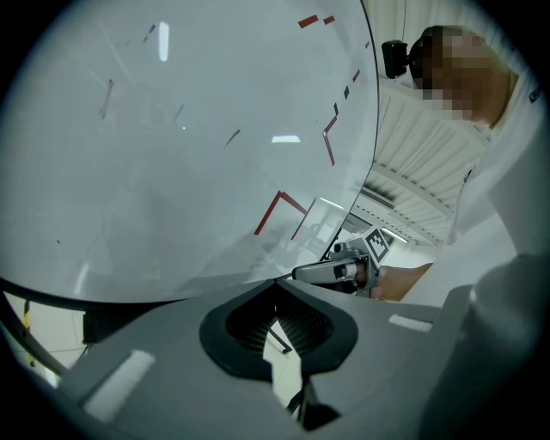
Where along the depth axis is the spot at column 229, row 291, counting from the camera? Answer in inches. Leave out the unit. 3.1
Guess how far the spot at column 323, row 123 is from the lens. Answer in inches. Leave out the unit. 7.8
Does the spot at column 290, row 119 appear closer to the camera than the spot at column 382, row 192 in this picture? Yes.
